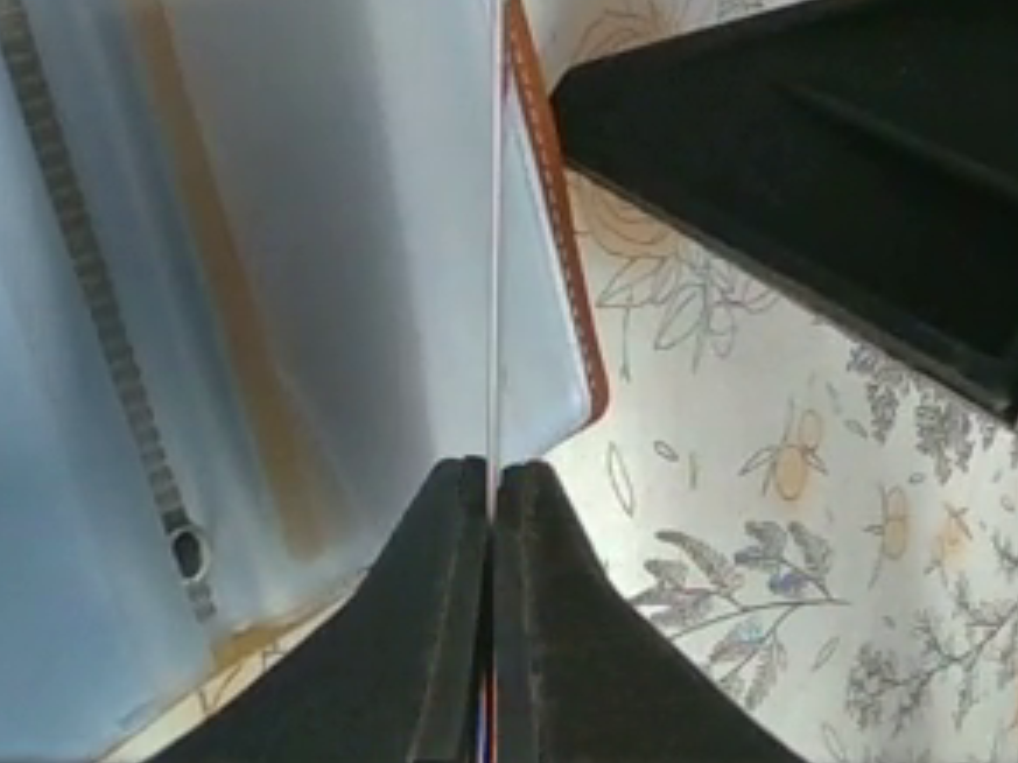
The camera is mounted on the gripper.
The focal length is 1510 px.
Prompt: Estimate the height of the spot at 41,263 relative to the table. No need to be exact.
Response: Approx. 0 cm

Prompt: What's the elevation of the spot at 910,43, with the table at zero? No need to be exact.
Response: Approx. 5 cm

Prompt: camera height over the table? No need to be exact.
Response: Approx. 13 cm

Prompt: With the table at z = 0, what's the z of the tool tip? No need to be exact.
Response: Approx. 3 cm

